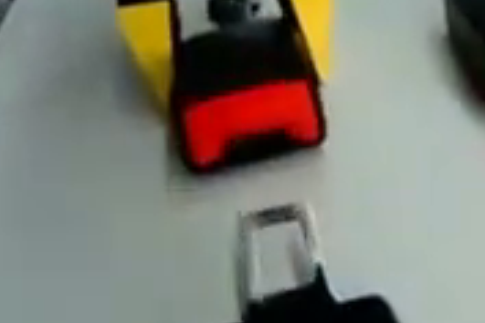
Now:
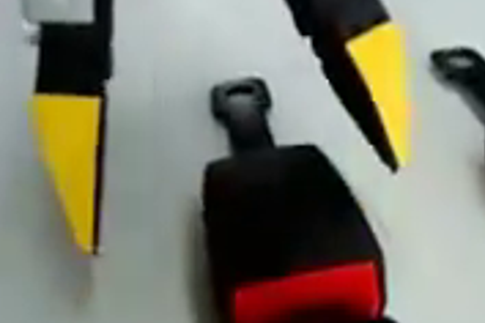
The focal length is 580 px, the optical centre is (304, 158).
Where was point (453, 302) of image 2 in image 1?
[391, 139]
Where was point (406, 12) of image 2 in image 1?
out of view
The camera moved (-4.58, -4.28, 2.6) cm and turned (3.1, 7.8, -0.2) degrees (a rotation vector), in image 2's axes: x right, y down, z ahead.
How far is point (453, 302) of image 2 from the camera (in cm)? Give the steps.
Match in image 1: (391, 139)
Lens distortion: too large to triangulate
Estimated depth ≈ 18.1 cm
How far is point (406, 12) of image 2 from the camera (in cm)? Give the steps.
Match in image 1: out of view, so can't triangulate
Estimated depth ≈ 35.7 cm
